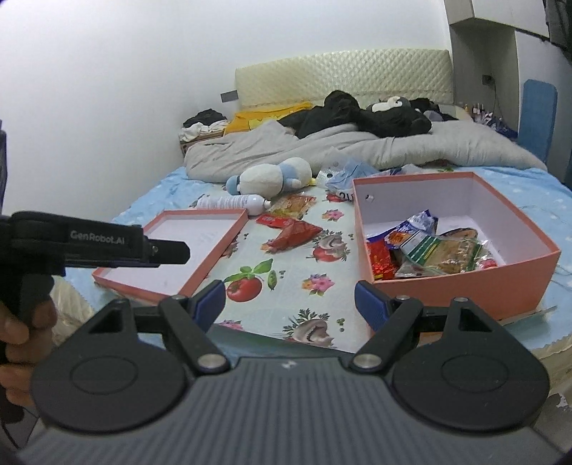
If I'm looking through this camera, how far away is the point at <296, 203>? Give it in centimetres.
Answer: 74.4
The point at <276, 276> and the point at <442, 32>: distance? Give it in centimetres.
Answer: 232.6
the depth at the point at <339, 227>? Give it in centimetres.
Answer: 63.2
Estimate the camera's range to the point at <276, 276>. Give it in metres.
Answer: 0.510
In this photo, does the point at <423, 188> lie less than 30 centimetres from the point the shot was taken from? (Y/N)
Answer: N
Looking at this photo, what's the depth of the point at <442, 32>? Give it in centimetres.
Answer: 150.0
